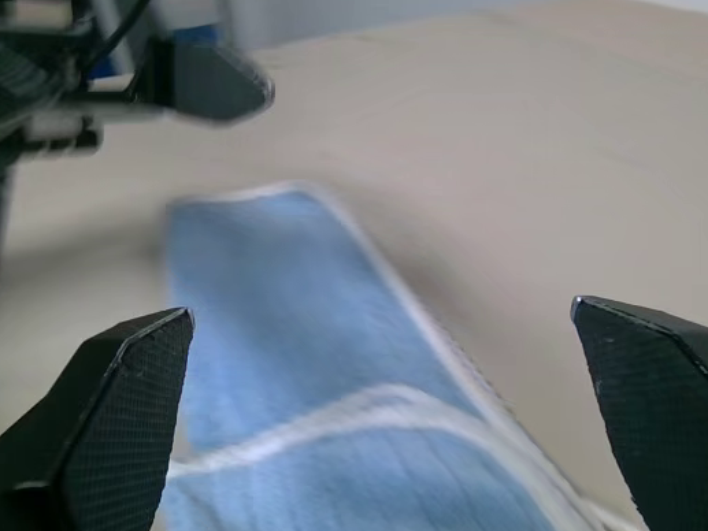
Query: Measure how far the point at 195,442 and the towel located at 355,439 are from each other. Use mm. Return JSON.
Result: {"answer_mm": 61}
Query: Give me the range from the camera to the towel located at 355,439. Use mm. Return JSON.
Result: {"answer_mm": 190}
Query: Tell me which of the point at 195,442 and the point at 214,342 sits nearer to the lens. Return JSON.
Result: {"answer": "point at 195,442"}
